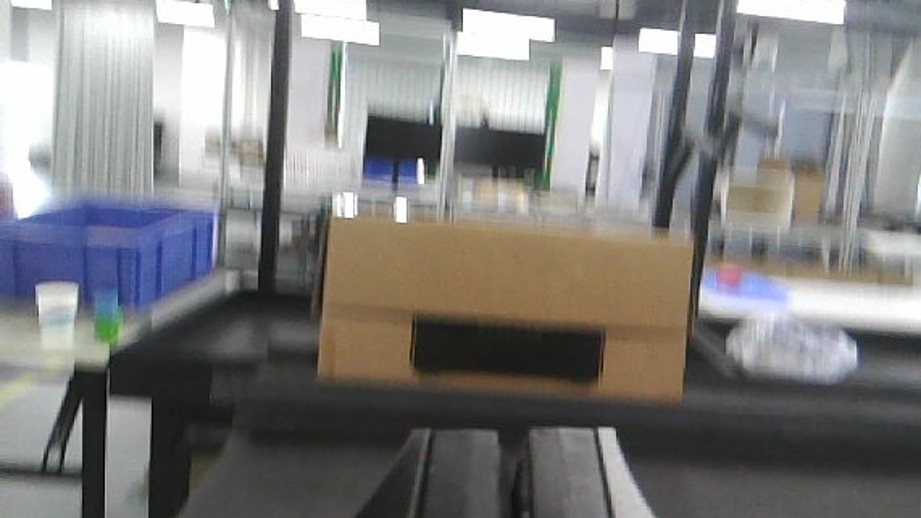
Should the operator aim the camera further right or left to push the blue bin near (145, 250) out of the frame sooner?
=> Right.
If you covered the right half of this photo with your hand, would most of the blue bin near (145, 250) still be visible?
=> Yes.
